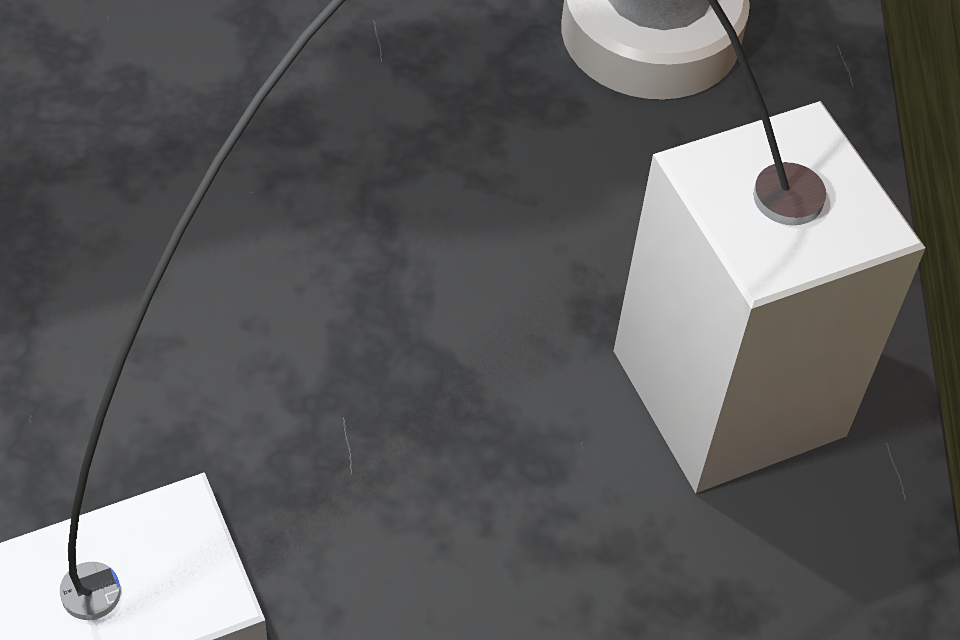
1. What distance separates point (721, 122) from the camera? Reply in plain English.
Maybe 96.4 cm.
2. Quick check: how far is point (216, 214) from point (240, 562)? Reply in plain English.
Around 21.1 cm, point to point.
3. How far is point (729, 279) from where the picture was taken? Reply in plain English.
Depth: 72.2 cm.
